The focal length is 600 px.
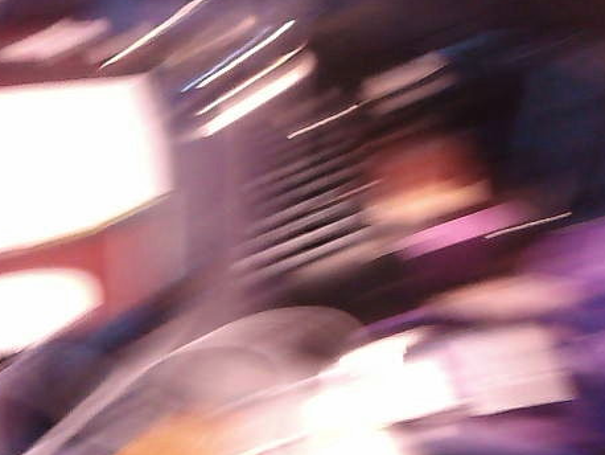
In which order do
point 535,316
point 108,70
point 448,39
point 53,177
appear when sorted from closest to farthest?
point 535,316 < point 53,177 < point 448,39 < point 108,70

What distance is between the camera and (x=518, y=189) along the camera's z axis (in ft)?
1.859

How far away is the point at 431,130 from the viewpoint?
644mm

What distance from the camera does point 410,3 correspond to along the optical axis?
724 millimetres

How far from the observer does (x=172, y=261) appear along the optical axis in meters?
0.295

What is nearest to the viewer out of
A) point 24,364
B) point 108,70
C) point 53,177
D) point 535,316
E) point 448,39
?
point 24,364

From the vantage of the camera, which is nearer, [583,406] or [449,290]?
[583,406]

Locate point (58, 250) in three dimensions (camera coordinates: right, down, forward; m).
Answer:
(-0.198, 0.019, 0.490)

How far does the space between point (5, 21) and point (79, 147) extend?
18.93 inches

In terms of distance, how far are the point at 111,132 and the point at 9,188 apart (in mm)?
141

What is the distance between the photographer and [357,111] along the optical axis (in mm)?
662

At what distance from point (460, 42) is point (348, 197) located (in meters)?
0.295

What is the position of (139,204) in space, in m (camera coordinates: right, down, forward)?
(-0.149, -0.021, 0.549)

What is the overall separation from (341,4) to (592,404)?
605 mm

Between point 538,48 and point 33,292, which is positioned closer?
point 33,292

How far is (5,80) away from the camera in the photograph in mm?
794

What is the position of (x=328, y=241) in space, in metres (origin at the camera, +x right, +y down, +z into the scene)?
(0.019, 0.010, 0.449)

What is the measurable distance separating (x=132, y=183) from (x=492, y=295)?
0.347m

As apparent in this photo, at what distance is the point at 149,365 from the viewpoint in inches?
11.06

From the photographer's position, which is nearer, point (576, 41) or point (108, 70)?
point (576, 41)

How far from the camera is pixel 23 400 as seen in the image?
264 millimetres

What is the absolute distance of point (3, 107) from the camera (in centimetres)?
72.1

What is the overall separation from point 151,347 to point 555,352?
8.88 inches
